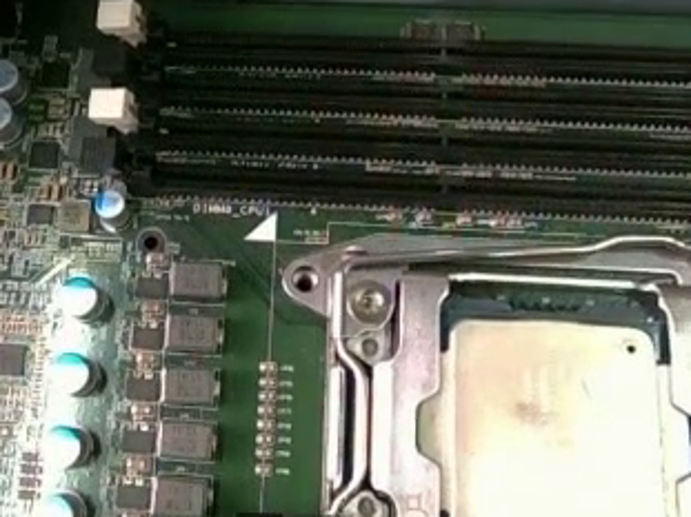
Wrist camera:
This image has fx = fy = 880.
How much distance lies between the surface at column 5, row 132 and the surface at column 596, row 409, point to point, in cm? Roughly 12.9cm.
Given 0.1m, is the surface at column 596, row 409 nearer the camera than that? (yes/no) No.
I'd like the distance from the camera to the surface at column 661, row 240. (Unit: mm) Roughly 184mm.
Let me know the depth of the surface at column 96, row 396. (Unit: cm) Roughly 17.3cm.
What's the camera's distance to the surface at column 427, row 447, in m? Roughly 0.170m.
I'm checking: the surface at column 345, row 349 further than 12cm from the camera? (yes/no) Yes.
